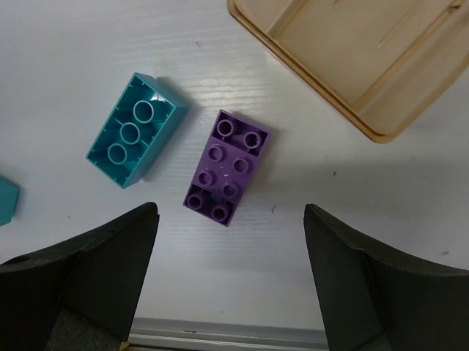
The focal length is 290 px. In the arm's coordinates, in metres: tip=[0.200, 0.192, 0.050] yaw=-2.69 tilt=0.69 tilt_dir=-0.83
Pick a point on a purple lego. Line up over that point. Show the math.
Purple lego: at (228, 168)
Going straight down, the gripper lands at: (239, 198)
Gap right in the picture: about -0.007 m
Gap up in the picture: about 0.018 m
Picture right, in the arm's axes = (cos(yaw), sin(yaw)) = (cos(-2.69), sin(-2.69)) = (-0.900, -0.436)
Picture up, in the arm's axes = (-sin(yaw), cos(yaw)) = (0.436, -0.900)
Move = gap right * picture right + gap up * picture up = -0.007 * (-0.900, -0.436) + 0.018 * (0.436, -0.900) = (0.014, -0.013) m
New position = tip + move = (0.200, 0.192) + (0.014, -0.013) = (0.214, 0.179) m
Length of the move = sqrt(0.014^2 + (-0.013)^2) = 0.019 m
Lined up before moving (within 0.02 m)? 0.019 < 0.02, so yes
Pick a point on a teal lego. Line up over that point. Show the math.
Teal lego: at (137, 129)
Going straight down, the gripper lands at: (239, 198)
Gap right in the picture: about -0.060 m
Gap up in the picture: about 0.040 m
Picture right, in the arm's axes = (cos(yaw), sin(yaw)) = (cos(-2.69), sin(-2.69)) = (-0.900, -0.436)
Picture up, in the arm's axes = (-sin(yaw), cos(yaw)) = (0.436, -0.900)
Move = gap right * picture right + gap up * picture up = -0.060 * (-0.900, -0.436) + 0.040 * (0.436, -0.900) = (0.071, -0.010) m
New position = tip + move = (0.200, 0.192) + (0.071, -0.010) = (0.271, 0.182) m
Length of the move = sqrt(0.071^2 + (-0.010)^2) = 0.072 m
Lined up before moving (within 0.02 m)? 0.072 >= 0.02, so no
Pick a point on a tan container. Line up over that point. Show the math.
Tan container: at (351, 51)
Going straight down, the gripper lands at: (239, 198)
Gap right in the picture: about 0.059 m
Gap up in the picture: about 0.083 m
Picture right, in the arm's axes = (cos(yaw), sin(yaw)) = (cos(-2.69), sin(-2.69)) = (-0.900, -0.436)
Picture up, in the arm's axes = (-sin(yaw), cos(yaw)) = (0.436, -0.900)
Move = gap right * picture right + gap up * picture up = 0.059 * (-0.900, -0.436) + 0.083 * (0.436, -0.900) = (-0.017, -0.100) m
New position = tip + move = (0.200, 0.192) + (-0.017, -0.100) = (0.183, 0.092) m
Length of the move = sqrt((-0.017)^2 + (-0.100)^2) = 0.101 m
Lined up before moving (within 0.02 m)? 0.101 >= 0.02, so no
